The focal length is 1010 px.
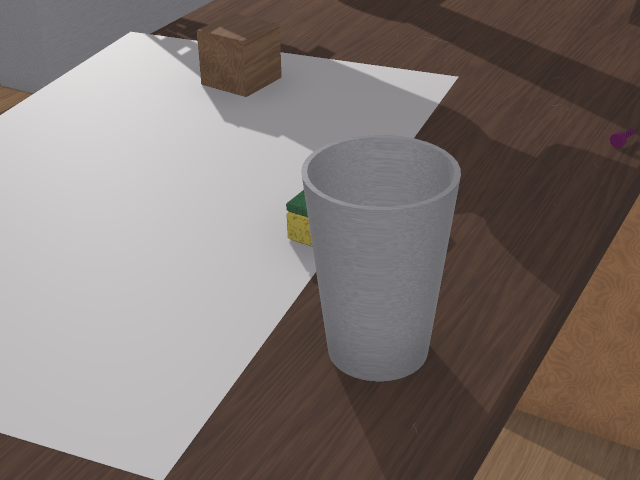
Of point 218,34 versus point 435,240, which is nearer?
point 435,240

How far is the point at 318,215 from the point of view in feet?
1.644

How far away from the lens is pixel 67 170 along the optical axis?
763mm

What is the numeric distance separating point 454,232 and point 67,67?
242.6 centimetres

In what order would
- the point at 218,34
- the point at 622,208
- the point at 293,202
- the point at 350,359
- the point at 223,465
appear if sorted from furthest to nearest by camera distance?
the point at 218,34 → the point at 622,208 → the point at 293,202 → the point at 350,359 → the point at 223,465

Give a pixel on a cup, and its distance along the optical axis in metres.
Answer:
(379, 248), 0.493 metres

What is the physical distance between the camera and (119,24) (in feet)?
10.056

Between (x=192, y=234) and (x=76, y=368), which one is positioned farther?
(x=192, y=234)

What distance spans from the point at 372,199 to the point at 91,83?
1.412ft

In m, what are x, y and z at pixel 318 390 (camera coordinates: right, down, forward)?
(-0.001, 0.081, 0.544)

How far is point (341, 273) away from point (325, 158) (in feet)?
0.214

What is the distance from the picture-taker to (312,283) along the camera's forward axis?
630 millimetres

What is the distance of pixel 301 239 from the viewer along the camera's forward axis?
0.665m

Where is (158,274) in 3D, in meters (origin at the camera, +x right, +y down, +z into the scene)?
(-0.102, 0.022, 0.641)

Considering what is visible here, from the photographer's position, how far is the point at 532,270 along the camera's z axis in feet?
2.094

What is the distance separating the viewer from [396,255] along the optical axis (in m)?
0.496

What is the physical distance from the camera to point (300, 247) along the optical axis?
66.5cm
